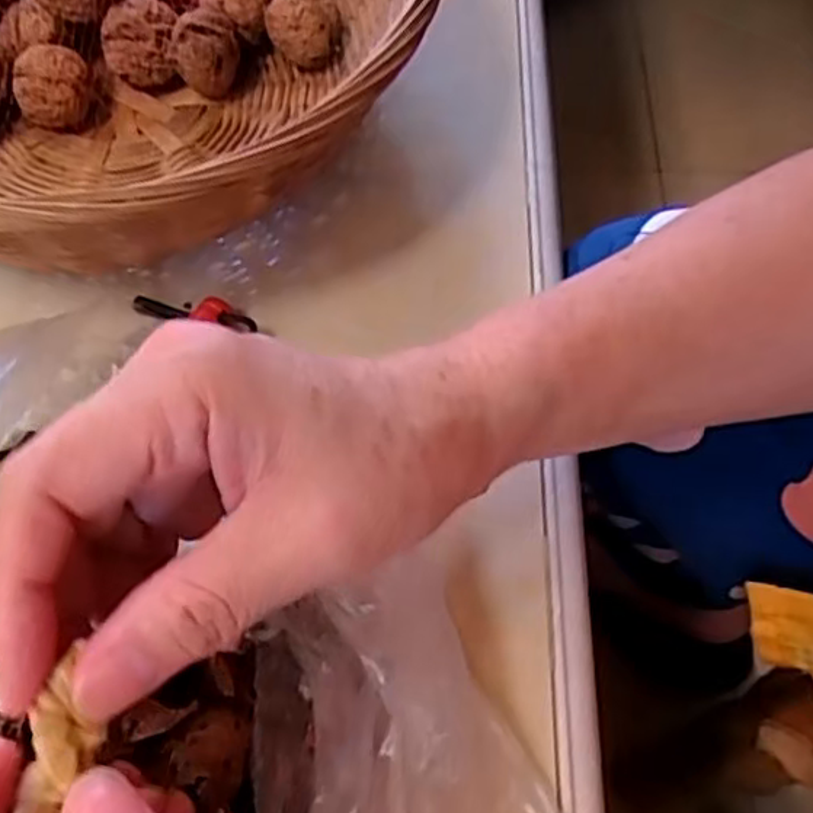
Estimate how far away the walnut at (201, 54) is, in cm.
36.6
